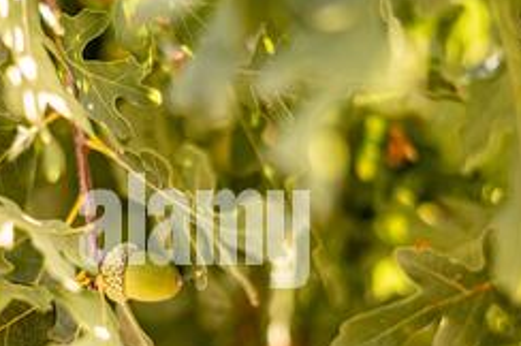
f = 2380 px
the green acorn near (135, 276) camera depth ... 27.7 inches
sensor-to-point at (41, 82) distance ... 25.3 inches
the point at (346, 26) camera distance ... 20.8 inches
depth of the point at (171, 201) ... 26.9 inches
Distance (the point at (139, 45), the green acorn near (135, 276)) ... 3.0 inches
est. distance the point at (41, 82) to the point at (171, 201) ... 2.5 inches
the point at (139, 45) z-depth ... 28.8 inches
